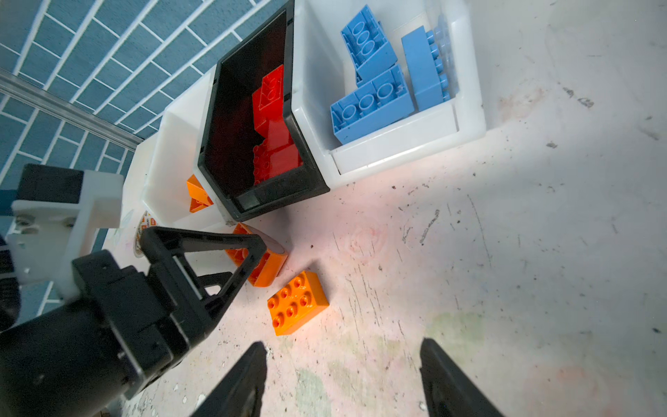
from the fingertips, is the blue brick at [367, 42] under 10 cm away nope
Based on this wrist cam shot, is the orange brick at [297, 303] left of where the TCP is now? yep
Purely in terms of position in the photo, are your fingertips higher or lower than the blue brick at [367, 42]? lower
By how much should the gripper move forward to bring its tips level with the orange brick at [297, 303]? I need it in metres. 0.086
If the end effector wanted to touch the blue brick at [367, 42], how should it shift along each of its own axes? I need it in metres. 0.025 to the right / 0.123 up / 0.187 forward
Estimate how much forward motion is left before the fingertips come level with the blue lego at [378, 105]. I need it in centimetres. 15.0
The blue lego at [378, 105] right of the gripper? yep
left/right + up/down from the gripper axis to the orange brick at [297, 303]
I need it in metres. 0.035 to the left / 0.065 down
